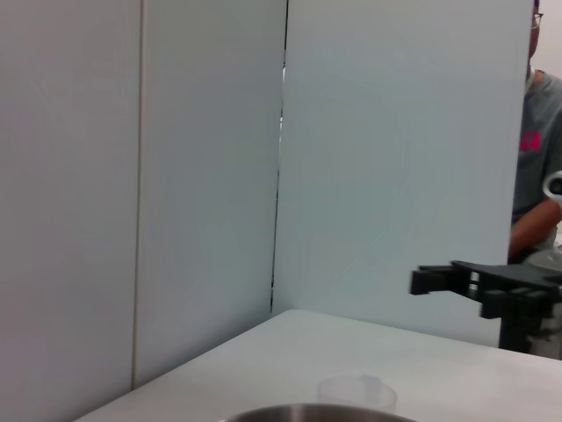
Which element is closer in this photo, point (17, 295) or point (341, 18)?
point (17, 295)

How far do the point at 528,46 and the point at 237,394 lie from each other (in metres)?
0.65

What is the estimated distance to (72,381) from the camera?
22.04 inches

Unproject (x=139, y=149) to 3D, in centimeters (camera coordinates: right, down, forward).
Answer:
(-15.7, -7.3, 61.8)

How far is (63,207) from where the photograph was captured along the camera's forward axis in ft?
1.73

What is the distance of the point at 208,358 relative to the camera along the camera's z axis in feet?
2.42

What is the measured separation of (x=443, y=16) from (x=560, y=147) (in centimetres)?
84.0

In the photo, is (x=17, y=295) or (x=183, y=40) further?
(x=183, y=40)

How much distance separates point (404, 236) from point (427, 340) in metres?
0.17

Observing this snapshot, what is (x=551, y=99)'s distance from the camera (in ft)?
4.89

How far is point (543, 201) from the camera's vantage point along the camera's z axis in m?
1.51

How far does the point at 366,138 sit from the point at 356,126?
0.093ft

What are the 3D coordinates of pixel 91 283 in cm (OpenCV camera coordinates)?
(-19.4, 7.5, 57.1)

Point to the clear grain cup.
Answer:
(357, 392)

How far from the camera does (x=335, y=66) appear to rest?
918 mm

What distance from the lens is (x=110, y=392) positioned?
613mm

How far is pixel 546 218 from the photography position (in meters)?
1.48

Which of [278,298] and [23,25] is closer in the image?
[23,25]
